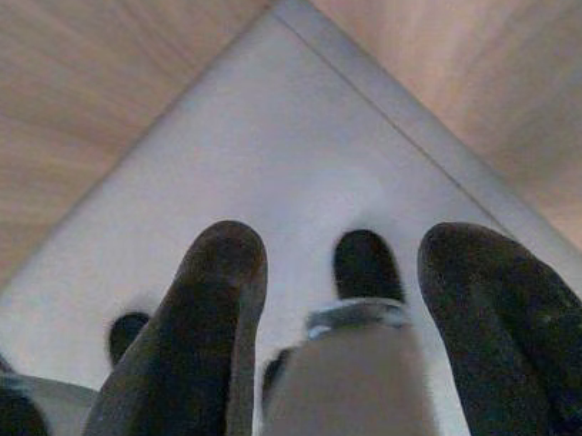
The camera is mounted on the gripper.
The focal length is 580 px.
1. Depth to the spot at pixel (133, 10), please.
44.2cm
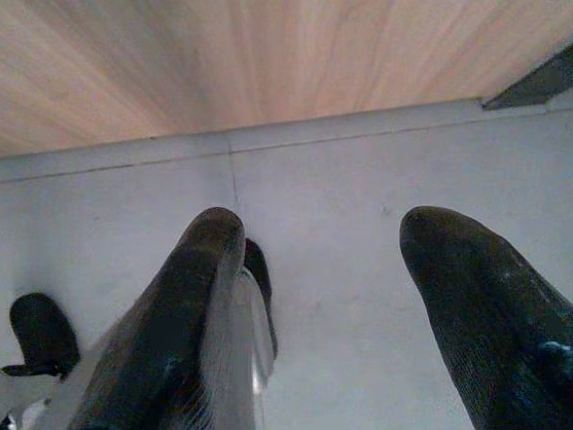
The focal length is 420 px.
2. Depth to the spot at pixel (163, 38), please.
32.6cm
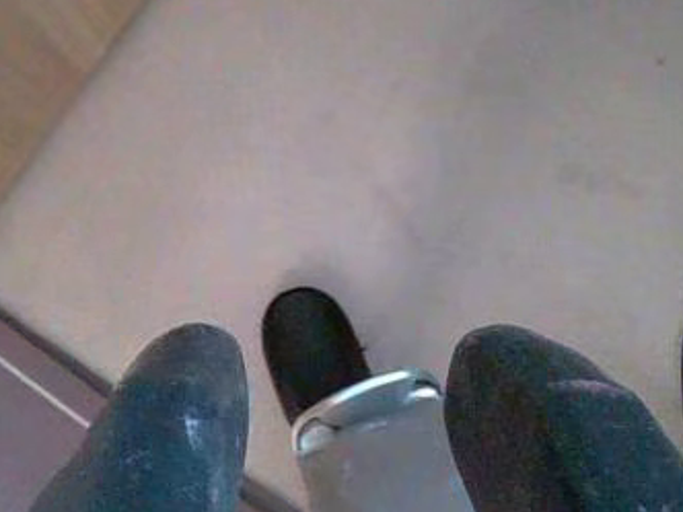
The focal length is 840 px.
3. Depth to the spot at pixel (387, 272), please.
63.4cm
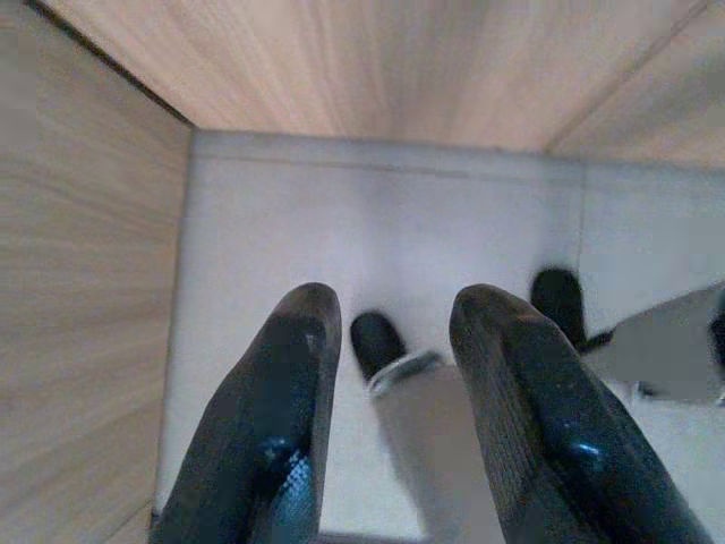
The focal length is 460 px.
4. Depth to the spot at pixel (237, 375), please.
6.5cm
